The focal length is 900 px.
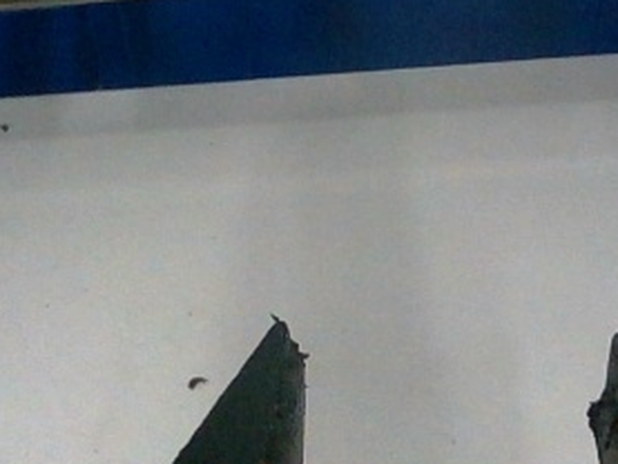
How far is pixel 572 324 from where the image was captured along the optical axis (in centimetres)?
34.2

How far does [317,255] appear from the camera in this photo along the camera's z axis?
0.383m

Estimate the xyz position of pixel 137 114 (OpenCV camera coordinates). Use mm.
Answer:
(-88, -61, 465)

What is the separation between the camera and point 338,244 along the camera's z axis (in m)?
0.386

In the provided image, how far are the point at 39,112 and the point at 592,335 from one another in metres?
0.303

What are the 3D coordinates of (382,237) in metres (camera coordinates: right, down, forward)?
(0.032, 0.002, 0.385)

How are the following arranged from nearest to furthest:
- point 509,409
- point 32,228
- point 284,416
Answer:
1. point 284,416
2. point 509,409
3. point 32,228

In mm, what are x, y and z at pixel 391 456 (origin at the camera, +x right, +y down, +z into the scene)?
(29, 77, 315)

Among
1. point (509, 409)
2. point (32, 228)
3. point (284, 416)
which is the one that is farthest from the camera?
point (32, 228)

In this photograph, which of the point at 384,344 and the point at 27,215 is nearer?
the point at 384,344

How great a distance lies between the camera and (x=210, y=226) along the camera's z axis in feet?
1.322

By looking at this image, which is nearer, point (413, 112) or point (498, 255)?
point (498, 255)

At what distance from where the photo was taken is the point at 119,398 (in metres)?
0.348

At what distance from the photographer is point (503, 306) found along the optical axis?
1.155 feet

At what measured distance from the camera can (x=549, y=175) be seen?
399 millimetres

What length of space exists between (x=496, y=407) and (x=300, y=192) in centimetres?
13.9

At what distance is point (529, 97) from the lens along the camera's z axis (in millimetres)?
437

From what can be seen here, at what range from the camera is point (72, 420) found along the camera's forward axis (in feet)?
1.131

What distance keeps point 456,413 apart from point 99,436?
130 millimetres

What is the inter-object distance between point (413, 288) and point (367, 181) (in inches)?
2.63

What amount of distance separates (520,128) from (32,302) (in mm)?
234

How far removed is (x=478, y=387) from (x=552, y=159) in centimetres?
12.8
